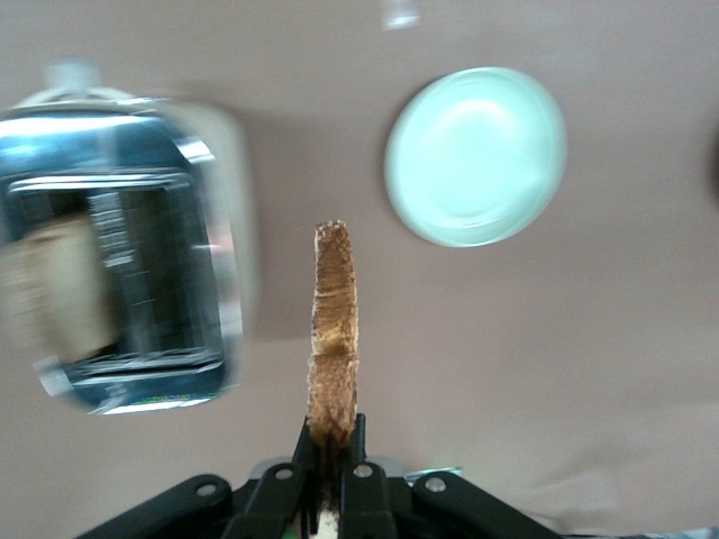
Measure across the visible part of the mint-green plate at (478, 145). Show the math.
Actual size ≈ 19.8 cm
Opposite edges: (475, 69), (475, 245)
Size in pixels = 245 - 69 = 176 px
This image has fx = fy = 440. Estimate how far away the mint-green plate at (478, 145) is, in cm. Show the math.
Depth = focal length * actual size / size in pixels = 440 * 19.8 / 176 = 49.5 cm
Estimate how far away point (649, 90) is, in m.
0.512
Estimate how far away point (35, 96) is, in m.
0.422
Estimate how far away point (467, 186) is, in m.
0.516
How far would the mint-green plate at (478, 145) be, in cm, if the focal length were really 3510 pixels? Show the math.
Depth = focal length * actual size / size in pixels = 3510 * 19.8 / 176 = 394.9 cm
